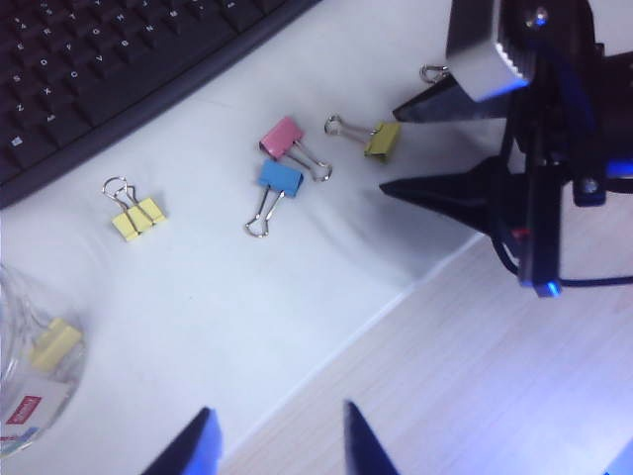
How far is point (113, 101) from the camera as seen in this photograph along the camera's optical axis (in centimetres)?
28.8

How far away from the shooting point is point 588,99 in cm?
19.7

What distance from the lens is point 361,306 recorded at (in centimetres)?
25.9

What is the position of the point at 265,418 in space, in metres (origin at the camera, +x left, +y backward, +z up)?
(0.031, -0.237, -0.094)

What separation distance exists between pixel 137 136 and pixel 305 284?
0.153 m

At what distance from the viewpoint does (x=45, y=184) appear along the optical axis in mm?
282

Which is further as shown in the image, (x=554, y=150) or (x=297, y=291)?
(x=297, y=291)

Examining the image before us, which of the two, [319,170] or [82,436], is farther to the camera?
[319,170]

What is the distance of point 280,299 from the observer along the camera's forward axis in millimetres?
260

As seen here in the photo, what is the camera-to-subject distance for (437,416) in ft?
0.950

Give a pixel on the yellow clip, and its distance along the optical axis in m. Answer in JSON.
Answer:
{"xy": [381, 140], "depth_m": 0.292}

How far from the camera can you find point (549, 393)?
0.967 feet

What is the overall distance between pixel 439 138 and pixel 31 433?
28.5 cm

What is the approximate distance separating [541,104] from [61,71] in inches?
11.27

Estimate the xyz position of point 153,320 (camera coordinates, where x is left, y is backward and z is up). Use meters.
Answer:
(0.097, -0.256, -0.046)

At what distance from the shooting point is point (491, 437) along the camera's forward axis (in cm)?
28.5

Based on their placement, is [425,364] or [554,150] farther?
[425,364]

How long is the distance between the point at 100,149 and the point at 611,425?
0.372m
